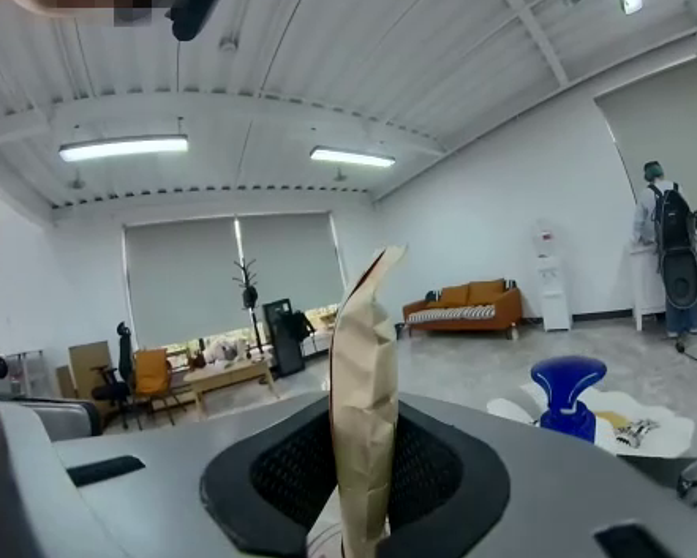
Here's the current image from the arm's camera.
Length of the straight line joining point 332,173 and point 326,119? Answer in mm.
1490 mm.
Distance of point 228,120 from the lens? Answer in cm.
197.5 cm.
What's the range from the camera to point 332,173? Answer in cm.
365.6 cm.
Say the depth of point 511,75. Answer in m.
1.748 m.
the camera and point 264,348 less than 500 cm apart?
Yes.
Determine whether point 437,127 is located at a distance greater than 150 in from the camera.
No.
